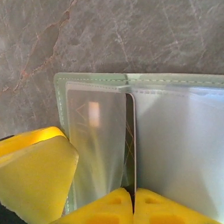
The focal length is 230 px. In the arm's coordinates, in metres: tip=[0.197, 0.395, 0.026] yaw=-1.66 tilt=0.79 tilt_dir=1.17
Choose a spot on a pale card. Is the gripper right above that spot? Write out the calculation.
Pale card: pixel (132, 134)
Where the gripper would land: (149, 192)
Offset right in the picture ≈ -0.004 m
Offset up in the picture ≈ 0.027 m
Picture right, in the arm's axes = (cos(yaw), sin(yaw)) = (cos(-1.66), sin(-1.66)) = (-0.089, -0.996)
Picture up, in the arm's axes = (-sin(yaw), cos(yaw)) = (0.996, -0.089)
Move = offset right × picture right + offset up × picture up = -0.004 × (-0.089, -0.996) + 0.027 × (0.996, -0.089) = (0.027, 0.002) m
Target = tip + move = (0.197, 0.395) + (0.027, 0.002) = (0.224, 0.397) m
Distance to move = √(0.027² + 0.002²) = 0.027 m
Lined up (within 0.02 m)? 0.027 ≥ 0.02, so no
